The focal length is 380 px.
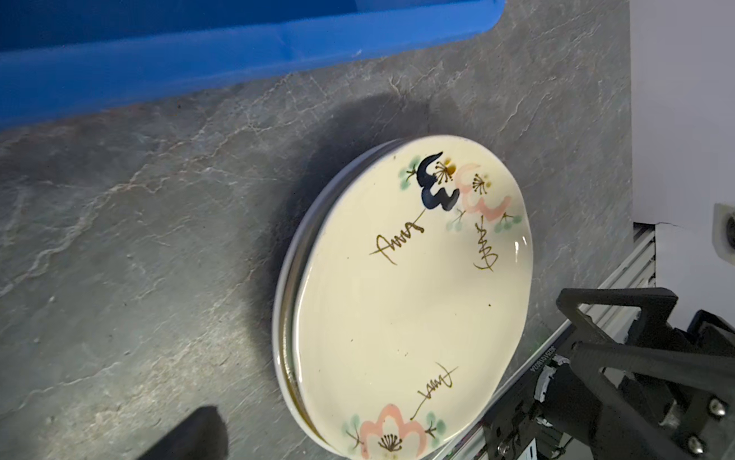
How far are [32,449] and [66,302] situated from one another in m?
0.059

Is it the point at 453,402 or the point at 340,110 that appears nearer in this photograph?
the point at 340,110

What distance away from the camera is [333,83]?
226mm

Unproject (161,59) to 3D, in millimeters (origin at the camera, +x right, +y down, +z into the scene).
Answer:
(-49, -39, 95)

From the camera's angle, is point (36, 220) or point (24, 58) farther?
point (36, 220)

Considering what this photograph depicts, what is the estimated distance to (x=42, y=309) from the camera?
0.563 ft

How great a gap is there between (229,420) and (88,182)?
0.440ft

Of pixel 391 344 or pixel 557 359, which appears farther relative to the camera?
pixel 557 359

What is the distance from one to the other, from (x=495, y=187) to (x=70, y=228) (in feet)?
0.781

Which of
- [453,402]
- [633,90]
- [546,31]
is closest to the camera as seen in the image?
[453,402]

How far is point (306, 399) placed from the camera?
0.658ft

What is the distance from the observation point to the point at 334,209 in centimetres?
19.3

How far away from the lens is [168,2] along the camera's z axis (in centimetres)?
17.1

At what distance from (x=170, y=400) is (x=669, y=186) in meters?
0.598

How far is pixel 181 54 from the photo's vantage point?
0.097m

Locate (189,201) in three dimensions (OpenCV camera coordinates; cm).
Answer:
(-8.6, -1.4, 19.4)

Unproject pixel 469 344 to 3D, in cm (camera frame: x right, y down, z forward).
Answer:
(8.0, 8.1, 28.8)

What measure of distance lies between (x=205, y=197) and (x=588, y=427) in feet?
1.239

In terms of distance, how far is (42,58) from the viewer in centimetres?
8.4

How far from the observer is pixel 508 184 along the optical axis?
0.266 m

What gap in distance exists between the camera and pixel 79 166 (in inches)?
6.70

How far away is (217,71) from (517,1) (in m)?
0.298

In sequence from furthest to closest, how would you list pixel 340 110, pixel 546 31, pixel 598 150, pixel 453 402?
pixel 598 150
pixel 546 31
pixel 453 402
pixel 340 110
